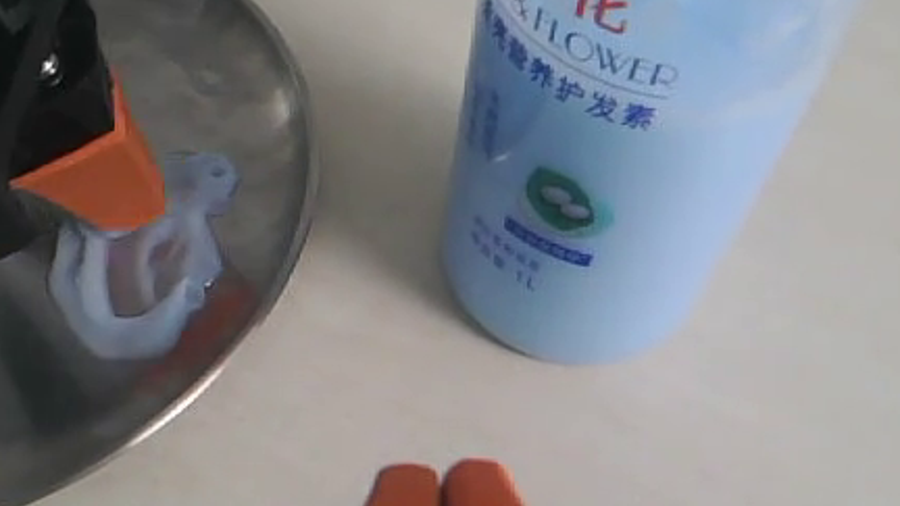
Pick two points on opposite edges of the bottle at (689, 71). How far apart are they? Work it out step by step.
Real span ≈ 8.1 cm
Edges: (476, 34), (813, 93)
Span in the image = √((813 - 476)² + (93 - 34)²) = 342 px
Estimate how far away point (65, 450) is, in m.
0.30
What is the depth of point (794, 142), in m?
0.40
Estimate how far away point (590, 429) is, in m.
0.32
